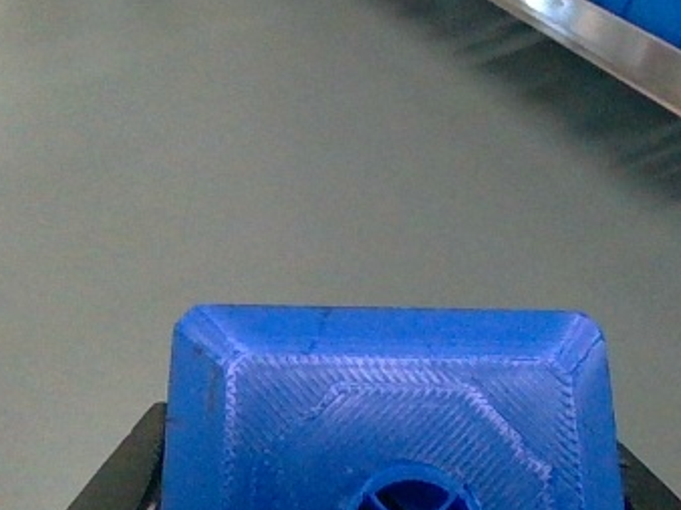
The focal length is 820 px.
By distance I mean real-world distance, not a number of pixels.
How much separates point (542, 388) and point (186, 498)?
3.3cm

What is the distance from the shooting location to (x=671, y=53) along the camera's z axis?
1481 millimetres

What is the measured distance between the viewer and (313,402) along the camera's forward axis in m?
0.07

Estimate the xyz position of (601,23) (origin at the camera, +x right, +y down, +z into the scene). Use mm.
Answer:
(509, -456, 1598)

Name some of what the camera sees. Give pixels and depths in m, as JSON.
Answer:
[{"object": "low steel shelf", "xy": [657, 69], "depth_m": 1.515}]

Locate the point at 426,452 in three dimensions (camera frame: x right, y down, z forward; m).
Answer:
(0.007, 0.017, 0.071)

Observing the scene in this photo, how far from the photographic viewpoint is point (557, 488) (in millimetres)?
72

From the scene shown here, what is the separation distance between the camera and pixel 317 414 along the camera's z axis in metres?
0.07

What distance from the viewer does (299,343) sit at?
7.4cm

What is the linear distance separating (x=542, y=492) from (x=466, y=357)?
0.52 inches

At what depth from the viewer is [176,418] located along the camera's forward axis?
0.250 feet

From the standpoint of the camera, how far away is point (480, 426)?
0.07 m

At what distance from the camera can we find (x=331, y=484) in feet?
0.23
